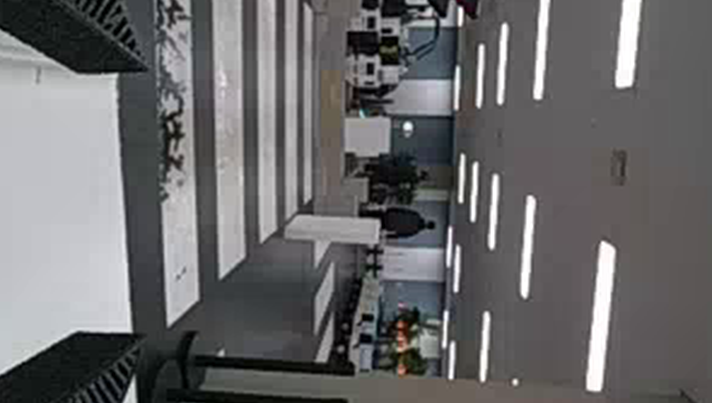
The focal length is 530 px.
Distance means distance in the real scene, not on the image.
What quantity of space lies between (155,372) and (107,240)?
2020 millimetres

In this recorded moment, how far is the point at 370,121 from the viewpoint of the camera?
28.665 ft

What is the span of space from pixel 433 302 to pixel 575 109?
9223 millimetres

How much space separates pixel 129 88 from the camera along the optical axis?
2066 millimetres

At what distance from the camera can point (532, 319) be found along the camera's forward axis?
611.2 centimetres

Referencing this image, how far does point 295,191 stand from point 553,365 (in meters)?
3.11

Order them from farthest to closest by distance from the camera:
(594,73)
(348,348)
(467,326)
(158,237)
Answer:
(467,326) → (348,348) → (594,73) → (158,237)

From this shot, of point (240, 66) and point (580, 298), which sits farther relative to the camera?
point (580, 298)

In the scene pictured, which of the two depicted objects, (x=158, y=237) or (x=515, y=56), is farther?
(x=515, y=56)

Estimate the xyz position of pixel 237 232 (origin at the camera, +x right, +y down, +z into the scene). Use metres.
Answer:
(-0.812, 0.216, 3.557)

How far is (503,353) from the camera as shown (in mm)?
7488

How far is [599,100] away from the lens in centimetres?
438.3

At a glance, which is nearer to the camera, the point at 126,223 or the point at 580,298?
the point at 126,223

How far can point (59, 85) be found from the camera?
1.704ft

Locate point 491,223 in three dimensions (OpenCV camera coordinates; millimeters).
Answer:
(2205, 358, 8695)

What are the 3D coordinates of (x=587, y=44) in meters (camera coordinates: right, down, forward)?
(2.033, -1.382, 4.686)

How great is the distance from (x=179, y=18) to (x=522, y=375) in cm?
564.2

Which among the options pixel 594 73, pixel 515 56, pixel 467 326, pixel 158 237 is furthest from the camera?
pixel 467 326

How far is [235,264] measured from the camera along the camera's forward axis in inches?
139.29

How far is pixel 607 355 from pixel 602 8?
2.78 meters

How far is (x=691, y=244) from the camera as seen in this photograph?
2.95 m

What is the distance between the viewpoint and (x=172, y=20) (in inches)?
95.84

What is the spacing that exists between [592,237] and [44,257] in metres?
4.52
